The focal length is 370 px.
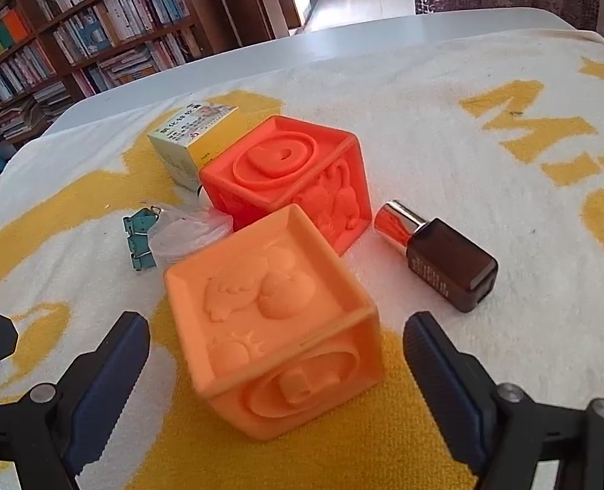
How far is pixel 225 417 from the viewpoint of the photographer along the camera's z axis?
101mm

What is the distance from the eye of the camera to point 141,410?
0.469 feet

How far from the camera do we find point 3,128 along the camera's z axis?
1605 millimetres

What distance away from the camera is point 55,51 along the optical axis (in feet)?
4.13

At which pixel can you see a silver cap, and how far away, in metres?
(398, 223), 0.159 metres

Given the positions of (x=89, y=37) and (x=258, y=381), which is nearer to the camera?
(x=258, y=381)

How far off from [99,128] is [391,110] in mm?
340

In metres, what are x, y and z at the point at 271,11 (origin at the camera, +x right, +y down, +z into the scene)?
(-0.113, -0.969, 1.318)

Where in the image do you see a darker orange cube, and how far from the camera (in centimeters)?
[287, 173], 14.7 centimeters

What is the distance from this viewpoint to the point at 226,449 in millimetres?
125

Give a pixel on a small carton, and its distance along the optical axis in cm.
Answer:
(191, 141), 19.8 cm

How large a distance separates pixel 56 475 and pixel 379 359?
98 mm

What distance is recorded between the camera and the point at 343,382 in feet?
0.39

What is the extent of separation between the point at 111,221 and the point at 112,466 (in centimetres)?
17.5

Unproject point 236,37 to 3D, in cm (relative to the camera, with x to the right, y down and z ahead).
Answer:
(-25.8, -84.4, 132.2)

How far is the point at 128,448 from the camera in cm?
13.0

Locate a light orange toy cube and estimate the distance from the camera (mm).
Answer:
[275, 318], 105 mm

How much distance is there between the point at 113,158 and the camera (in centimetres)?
31.0

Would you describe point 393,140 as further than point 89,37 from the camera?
No

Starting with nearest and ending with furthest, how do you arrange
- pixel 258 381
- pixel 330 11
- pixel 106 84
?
pixel 258 381, pixel 106 84, pixel 330 11

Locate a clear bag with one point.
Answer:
(184, 232)

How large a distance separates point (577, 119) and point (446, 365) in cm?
21.3
